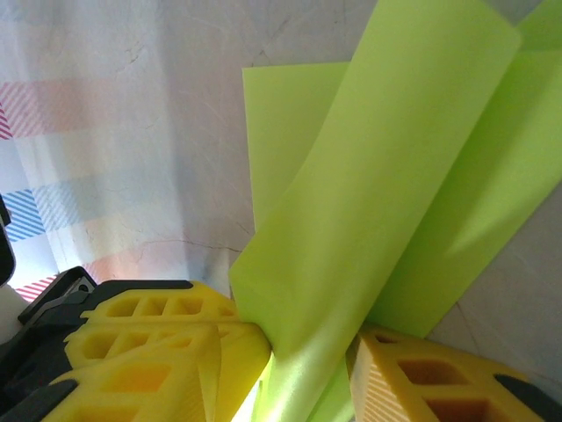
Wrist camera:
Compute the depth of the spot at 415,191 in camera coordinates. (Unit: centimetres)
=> Seen from the camera, the spot at 415,191 lies at a depth of 6.2cm.
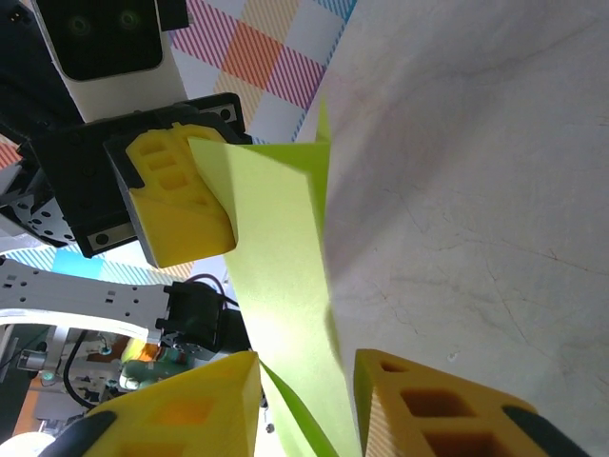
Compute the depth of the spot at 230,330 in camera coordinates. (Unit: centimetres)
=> Seen from the camera, the spot at 230,330 lies at a depth of 49.9cm.
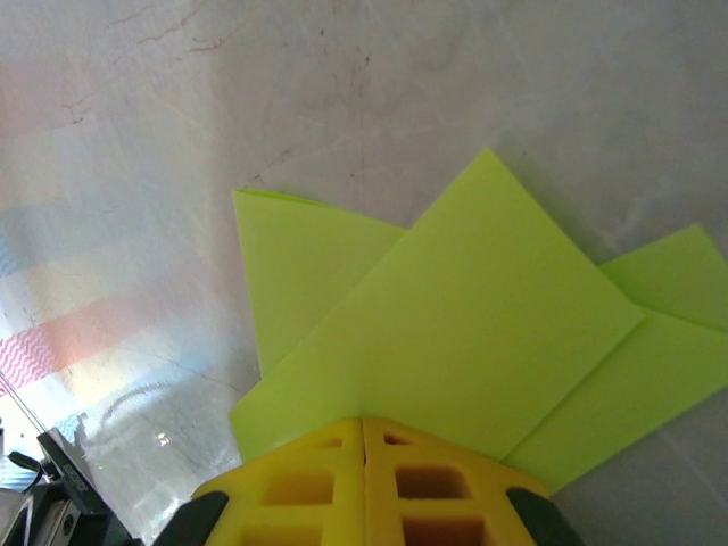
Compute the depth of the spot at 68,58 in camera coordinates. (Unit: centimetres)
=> Seen from the camera, the spot at 68,58 lies at a depth of 11.7cm.
